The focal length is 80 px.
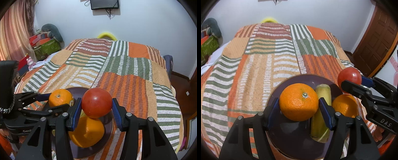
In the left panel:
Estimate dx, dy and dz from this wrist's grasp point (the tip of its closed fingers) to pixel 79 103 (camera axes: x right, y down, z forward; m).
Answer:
(-0.025, -0.006, -0.028)

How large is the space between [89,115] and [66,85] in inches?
7.30

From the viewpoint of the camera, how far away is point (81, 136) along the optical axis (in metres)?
0.10

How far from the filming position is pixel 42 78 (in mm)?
289

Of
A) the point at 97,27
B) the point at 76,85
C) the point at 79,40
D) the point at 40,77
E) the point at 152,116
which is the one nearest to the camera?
the point at 152,116

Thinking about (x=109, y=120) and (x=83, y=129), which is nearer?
(x=83, y=129)

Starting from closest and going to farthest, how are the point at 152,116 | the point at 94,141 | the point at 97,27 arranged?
1. the point at 94,141
2. the point at 152,116
3. the point at 97,27

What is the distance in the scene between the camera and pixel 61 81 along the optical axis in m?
0.28

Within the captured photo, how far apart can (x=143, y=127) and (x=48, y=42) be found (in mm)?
1625

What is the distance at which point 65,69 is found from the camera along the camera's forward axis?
326 millimetres

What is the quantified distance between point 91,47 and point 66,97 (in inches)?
13.64

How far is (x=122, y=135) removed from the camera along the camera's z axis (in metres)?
0.13

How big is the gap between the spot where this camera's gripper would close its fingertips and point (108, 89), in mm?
108

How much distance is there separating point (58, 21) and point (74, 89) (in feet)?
5.18

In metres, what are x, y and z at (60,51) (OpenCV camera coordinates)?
(-0.228, -0.187, 0.411)

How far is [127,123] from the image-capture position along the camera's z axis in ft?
0.21

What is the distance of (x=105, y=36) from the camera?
1032 millimetres

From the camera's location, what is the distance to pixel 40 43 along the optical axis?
3.170 ft

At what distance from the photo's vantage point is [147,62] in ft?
0.90

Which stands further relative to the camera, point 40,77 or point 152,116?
point 40,77

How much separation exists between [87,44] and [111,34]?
0.80 m

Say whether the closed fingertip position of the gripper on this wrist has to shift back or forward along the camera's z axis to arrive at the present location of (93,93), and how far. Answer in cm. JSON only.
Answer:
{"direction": "back", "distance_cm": 2.7}

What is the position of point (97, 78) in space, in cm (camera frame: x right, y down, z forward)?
(0.3, -1.3, 27.5)

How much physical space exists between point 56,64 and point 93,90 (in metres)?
0.34

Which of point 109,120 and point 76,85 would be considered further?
point 76,85

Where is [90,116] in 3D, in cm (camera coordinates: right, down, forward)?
(-0.8, 5.1, 10.3)

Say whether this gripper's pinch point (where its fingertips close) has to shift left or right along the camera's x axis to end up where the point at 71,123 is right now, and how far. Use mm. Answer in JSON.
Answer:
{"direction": "left", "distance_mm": 26}
